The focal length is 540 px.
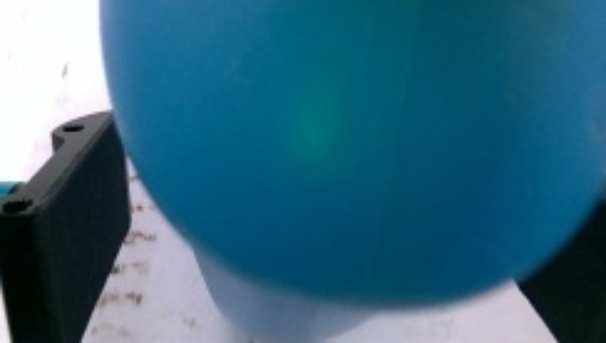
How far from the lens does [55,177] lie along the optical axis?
0.084 meters

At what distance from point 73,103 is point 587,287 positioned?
0.187 metres

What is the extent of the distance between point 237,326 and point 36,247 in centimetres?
12.4

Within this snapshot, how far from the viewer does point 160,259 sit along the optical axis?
0.196m

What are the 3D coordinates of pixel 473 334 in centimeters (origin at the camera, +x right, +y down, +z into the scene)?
(5.9, 5.7, 20.0)

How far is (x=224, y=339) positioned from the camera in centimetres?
19.0

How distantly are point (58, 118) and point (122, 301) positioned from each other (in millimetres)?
78

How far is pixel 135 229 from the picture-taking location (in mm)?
198

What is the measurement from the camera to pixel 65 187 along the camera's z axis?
8.3 cm

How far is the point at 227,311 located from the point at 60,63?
4.80 inches

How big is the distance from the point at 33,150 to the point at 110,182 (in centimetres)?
11.6

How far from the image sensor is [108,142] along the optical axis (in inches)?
4.17

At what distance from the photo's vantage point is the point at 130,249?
0.641ft

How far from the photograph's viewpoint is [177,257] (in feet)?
0.646

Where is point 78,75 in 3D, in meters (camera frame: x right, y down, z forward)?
(-0.093, -0.039, 0.214)

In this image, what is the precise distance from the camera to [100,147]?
10.0cm

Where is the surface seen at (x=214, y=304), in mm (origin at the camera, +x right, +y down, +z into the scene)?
(-32, 47, 193)
